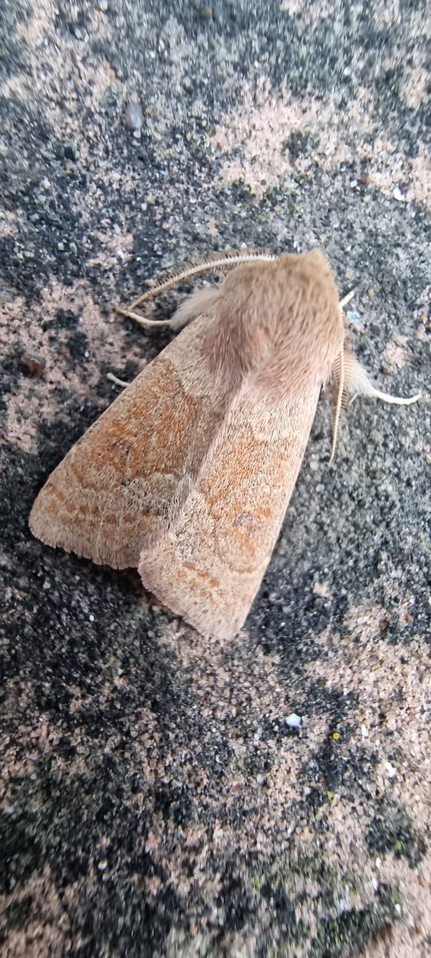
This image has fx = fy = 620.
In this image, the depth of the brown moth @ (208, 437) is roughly 27 mm.
